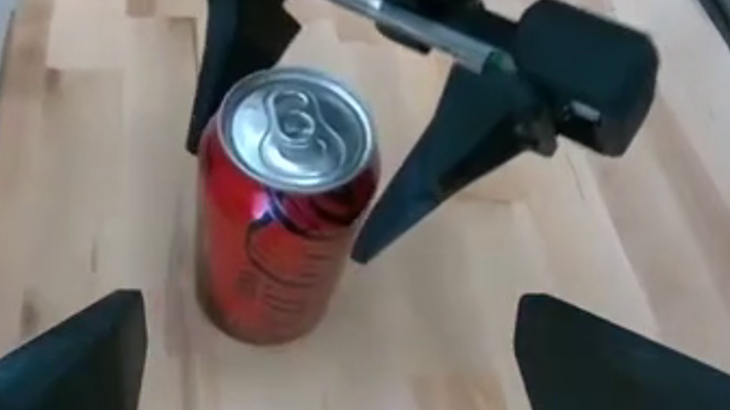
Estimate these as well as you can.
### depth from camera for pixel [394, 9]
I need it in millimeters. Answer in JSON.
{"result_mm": 250}

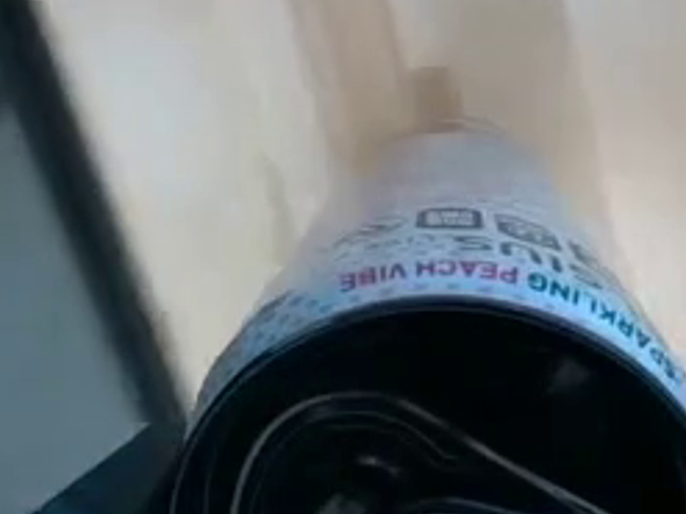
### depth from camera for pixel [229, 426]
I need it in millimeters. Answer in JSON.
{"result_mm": 89}

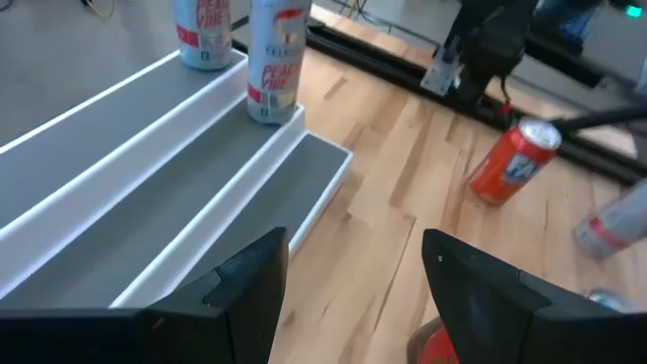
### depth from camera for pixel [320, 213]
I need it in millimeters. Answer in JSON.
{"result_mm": 415}

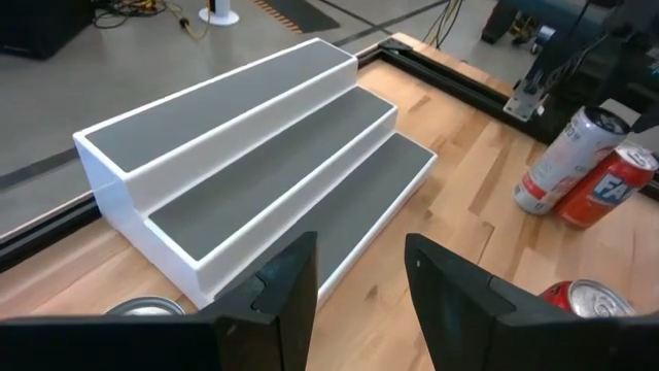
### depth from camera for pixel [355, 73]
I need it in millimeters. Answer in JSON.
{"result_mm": 473}

